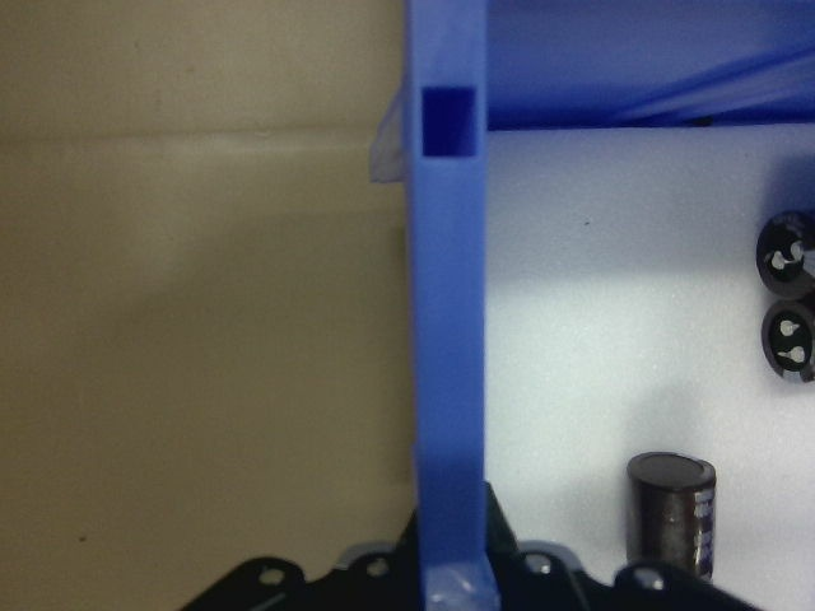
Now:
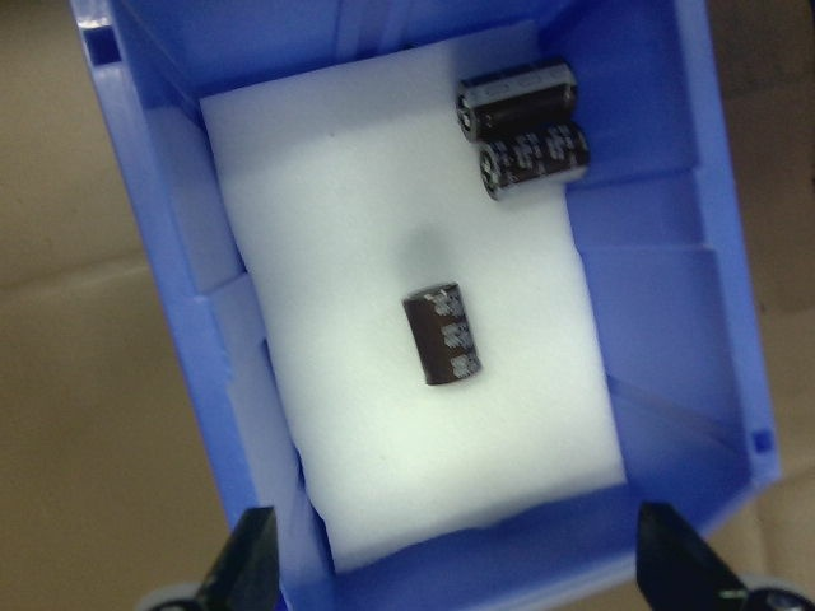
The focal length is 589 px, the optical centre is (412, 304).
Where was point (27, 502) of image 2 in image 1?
[61, 398]
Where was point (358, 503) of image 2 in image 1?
hidden
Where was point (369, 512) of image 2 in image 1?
hidden
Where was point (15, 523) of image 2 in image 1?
[42, 419]
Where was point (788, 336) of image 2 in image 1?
out of view
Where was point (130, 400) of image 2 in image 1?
[202, 312]
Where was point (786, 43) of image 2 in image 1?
out of view
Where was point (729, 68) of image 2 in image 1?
out of view
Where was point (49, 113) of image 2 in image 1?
out of view
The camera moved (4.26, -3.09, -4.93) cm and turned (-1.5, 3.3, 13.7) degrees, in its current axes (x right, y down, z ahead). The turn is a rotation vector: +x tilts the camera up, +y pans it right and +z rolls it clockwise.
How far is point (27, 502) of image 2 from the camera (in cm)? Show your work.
In image 1: (61, 398)
Lens distortion: small
Corrected for the turn = (61, 398) rotated by (1.5, -3.3, -13.7) degrees = (48, 472)
Shift in y = 472 − 502 = -30 px
Pixels from centre = 472 − 304 = 168 px
Depth = (focal length × move down − pixels from centre × move ahead) ÷ shift = (589 × (-3.09) − 168 × (-4.93)) ÷ (-30) = (-1820.01 − (-828.24)) ÷ (-30) = -991.77 ÷ (-30) = 33.1 cm
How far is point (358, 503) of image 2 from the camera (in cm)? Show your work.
In image 1: hidden, so can't triangulate
Depth ≈ 33.6 cm
